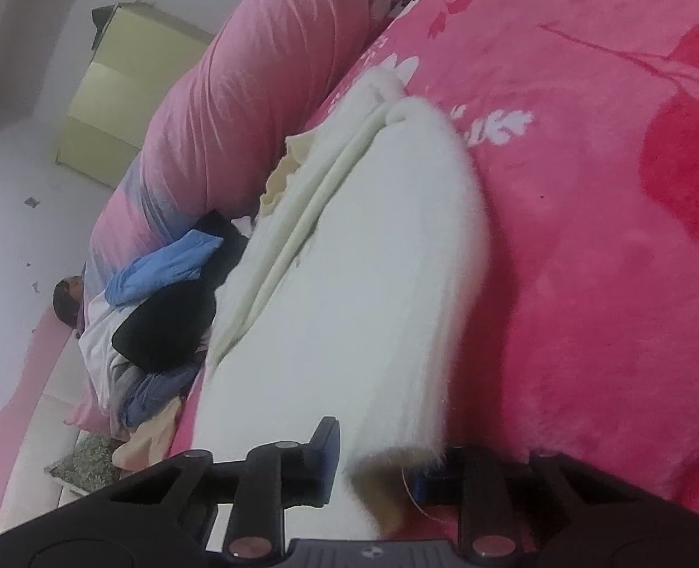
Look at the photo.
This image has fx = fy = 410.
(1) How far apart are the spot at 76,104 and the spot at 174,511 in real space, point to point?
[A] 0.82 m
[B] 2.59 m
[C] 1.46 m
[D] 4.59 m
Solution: B
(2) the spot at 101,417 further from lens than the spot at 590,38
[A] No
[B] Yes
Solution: B
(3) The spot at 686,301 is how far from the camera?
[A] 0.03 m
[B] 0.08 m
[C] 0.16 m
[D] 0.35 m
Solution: B
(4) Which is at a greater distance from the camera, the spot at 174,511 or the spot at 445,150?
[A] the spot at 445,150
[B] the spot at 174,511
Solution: A
